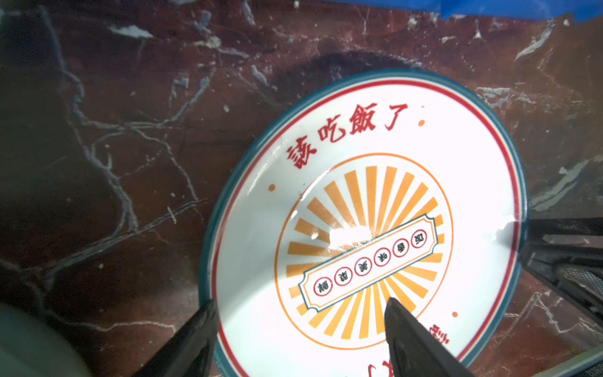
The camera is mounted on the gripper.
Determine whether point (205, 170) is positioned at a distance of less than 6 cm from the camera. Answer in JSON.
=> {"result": false}
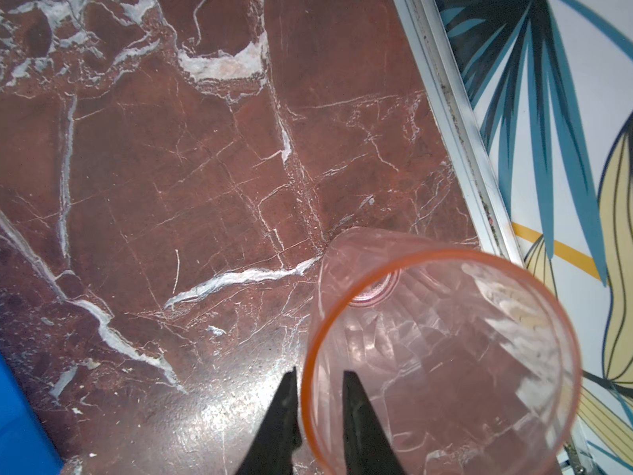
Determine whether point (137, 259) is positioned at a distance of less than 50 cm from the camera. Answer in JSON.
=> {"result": true}
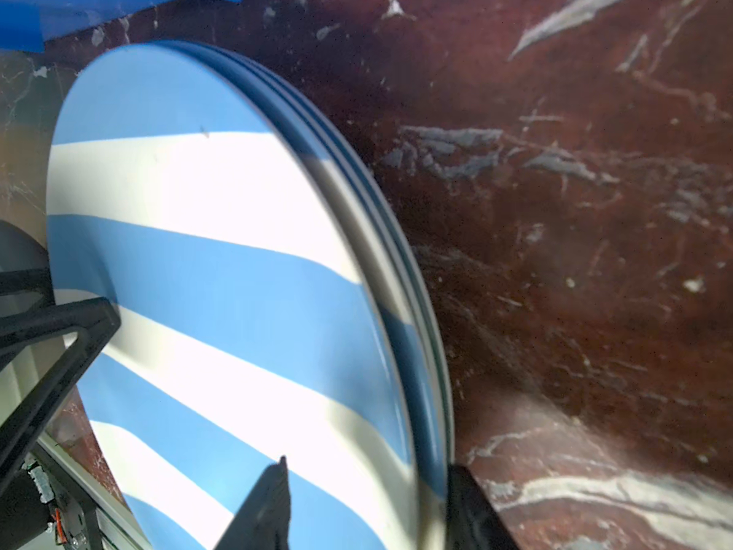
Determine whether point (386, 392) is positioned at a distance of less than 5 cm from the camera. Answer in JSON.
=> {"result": false}
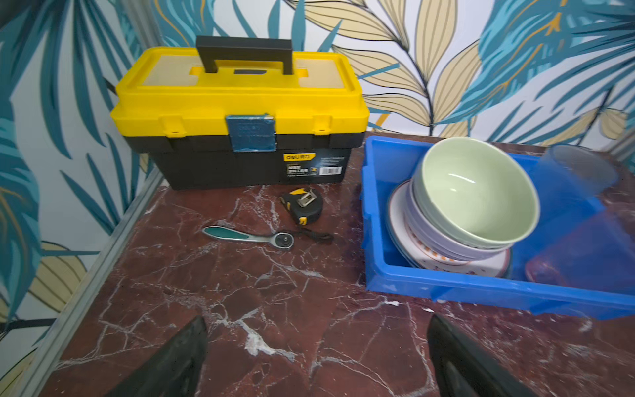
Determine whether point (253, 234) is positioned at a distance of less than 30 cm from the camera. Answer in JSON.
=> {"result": false}
